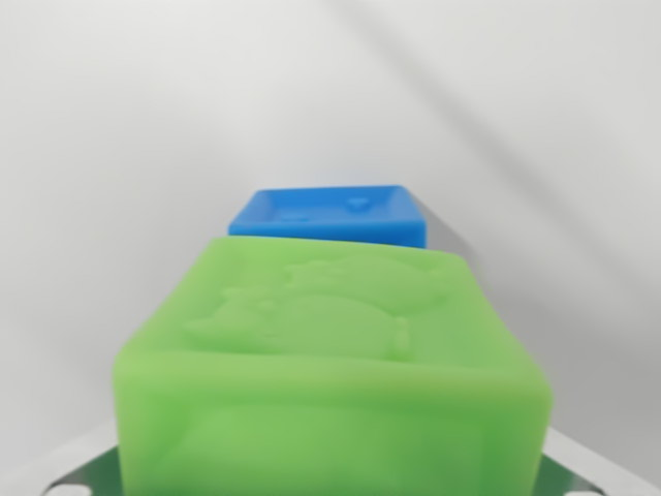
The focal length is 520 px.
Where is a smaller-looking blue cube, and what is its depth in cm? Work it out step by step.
Pixel: (331, 215)
Edges: (244, 205), (426, 217)
Apparent size = √((426 − 244)² + (217 − 205)²) = 182 px
True size ≈ 5.6 cm
Distance from the camera = focal length × true size / apparent size = 520 × 5.6 / 182 = 16.0 cm
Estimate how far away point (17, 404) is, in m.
0.209
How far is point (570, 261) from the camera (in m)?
0.196
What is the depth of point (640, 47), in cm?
17.5
